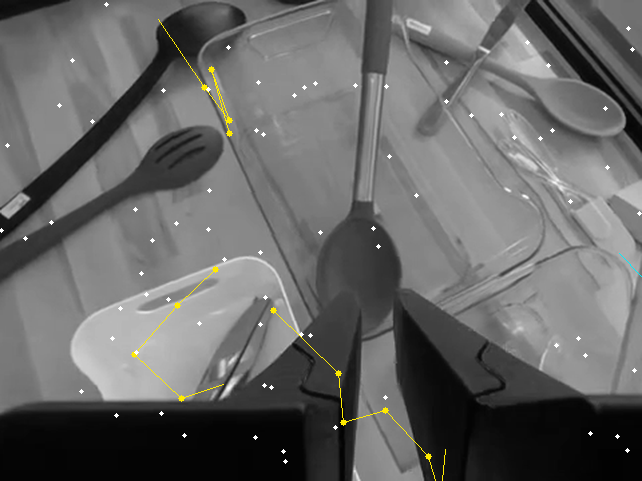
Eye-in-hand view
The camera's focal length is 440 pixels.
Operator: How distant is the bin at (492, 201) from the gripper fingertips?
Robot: approx. 330 mm
